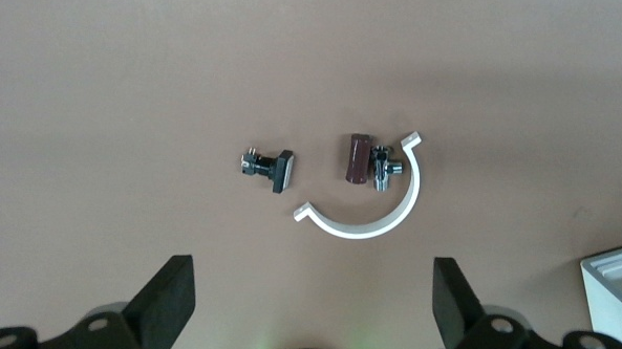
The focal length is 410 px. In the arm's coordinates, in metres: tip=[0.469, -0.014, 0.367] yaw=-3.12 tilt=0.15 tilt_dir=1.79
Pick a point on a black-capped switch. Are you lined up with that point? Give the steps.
Black-capped switch: at (269, 169)
Spot straight below the gripper: (321, 108)
Error right in the image ≈ -0.071 m
Error up in the image ≈ -0.073 m
Image right, in the arm's axes = (cos(yaw), sin(yaw)) = (cos(-3.12), sin(-3.12)) = (-1.000, -0.022)
Image up, in the arm's axes = (-sin(yaw), cos(yaw)) = (0.022, -1.000)
Move = error right · image right + error up · image up = -0.071 · (-1.000, -0.022) + (-0.073) · (0.022, -1.000) = (0.069, 0.075) m
New position = tip + move = (0.469, -0.014) + (0.069, 0.075) = (0.538, 0.061) m
Length of the move = √(0.069² + 0.075²) = 0.102 m
Lined up (within 0.02 m)? 0.102 ≥ 0.02, so no
